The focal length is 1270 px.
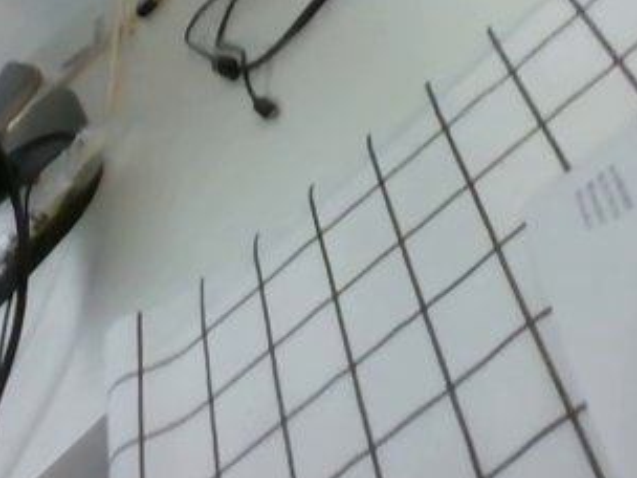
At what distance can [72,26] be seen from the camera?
105.8 centimetres

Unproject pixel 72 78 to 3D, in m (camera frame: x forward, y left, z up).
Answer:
(0.975, 0.190, 0.124)

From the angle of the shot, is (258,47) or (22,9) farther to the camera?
(22,9)

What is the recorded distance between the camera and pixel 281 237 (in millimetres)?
626

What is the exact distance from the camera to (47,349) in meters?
0.73

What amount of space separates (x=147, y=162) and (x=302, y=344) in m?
0.27

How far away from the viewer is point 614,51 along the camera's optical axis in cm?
52.8

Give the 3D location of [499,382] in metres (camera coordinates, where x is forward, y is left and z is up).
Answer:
(0.461, -0.065, -0.052)

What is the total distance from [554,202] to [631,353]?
0.10m

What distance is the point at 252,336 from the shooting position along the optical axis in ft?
1.94

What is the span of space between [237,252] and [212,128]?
132 millimetres

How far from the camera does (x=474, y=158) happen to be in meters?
0.56

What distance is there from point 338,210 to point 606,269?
18.7cm

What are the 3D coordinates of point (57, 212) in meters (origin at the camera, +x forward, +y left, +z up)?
(0.804, 0.165, 0.017)

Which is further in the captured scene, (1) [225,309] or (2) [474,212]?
(1) [225,309]

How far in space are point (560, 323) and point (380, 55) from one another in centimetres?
25.9

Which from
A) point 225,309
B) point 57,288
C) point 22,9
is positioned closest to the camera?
point 225,309

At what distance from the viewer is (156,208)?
74.5 centimetres

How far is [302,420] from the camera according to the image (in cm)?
52.8

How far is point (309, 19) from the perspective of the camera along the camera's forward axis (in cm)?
74.8

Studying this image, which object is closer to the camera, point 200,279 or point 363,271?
point 363,271

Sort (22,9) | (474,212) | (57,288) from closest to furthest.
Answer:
1. (474,212)
2. (57,288)
3. (22,9)

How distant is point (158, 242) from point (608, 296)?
34.2 cm
